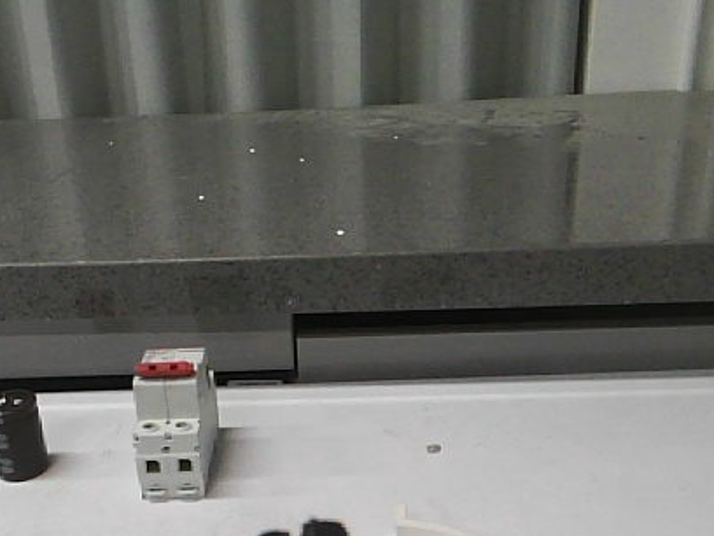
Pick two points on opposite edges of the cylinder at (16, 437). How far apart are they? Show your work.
True span ≈ 5.2 cm
Endpoints: (5, 391), (27, 478)
Span in pixels = √((27 − 5)² + (478 − 391)²) = 90 px
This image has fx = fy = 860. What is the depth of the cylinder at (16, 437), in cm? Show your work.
Distance from the camera = focal length × true span ÷ span in pixels = 860 × 5.2 ÷ 90 = 49.7 cm
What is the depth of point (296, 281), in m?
0.546
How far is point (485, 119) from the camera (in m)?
0.928
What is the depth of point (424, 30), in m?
1.045
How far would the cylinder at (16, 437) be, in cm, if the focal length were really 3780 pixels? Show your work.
Distance from the camera = focal length × true span ÷ span in pixels = 3780 × 5.2 ÷ 90 = 218.4 cm
